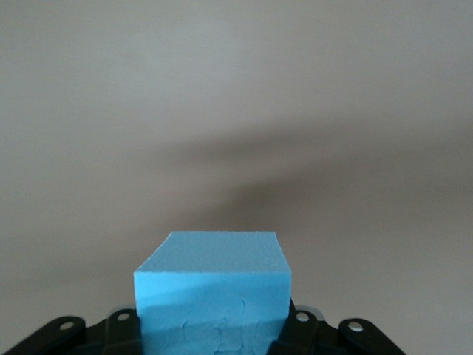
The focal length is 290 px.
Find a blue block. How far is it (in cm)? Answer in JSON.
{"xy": [212, 290], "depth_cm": 10.7}
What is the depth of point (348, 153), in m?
0.333
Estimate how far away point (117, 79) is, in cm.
30.6
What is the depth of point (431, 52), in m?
0.306
